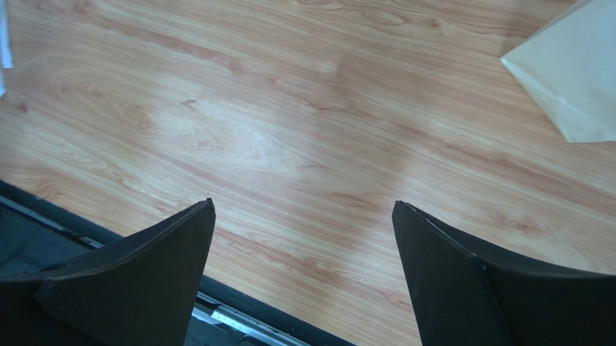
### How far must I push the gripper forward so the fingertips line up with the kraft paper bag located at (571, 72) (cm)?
about 17.8 centimeters

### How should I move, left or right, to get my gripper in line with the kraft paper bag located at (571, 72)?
right

